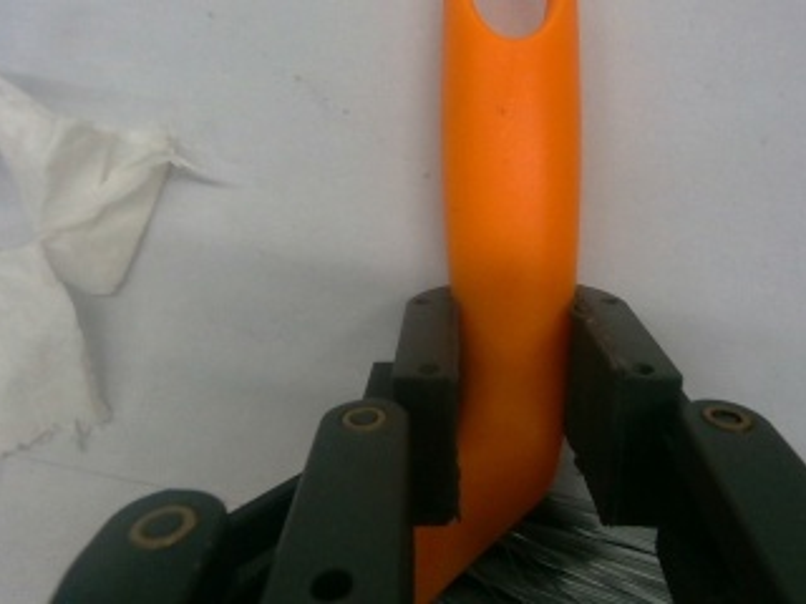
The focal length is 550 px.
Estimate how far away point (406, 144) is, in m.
0.109
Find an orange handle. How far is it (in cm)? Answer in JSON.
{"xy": [510, 190], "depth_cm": 8.3}
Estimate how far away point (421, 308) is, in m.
0.087
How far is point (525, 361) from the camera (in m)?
0.086
